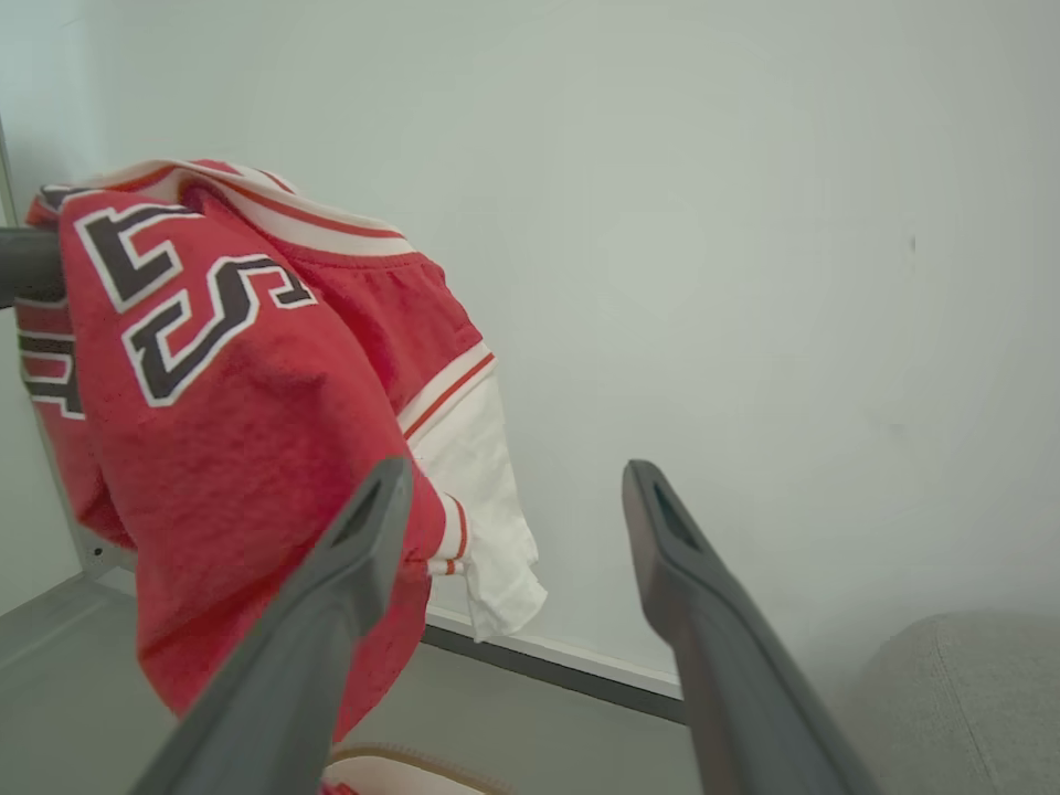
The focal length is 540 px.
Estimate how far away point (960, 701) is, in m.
0.334
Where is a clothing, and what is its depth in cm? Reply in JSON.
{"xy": [254, 357], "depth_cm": 15.4}
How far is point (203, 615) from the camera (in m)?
0.167
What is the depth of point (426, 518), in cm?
17.5
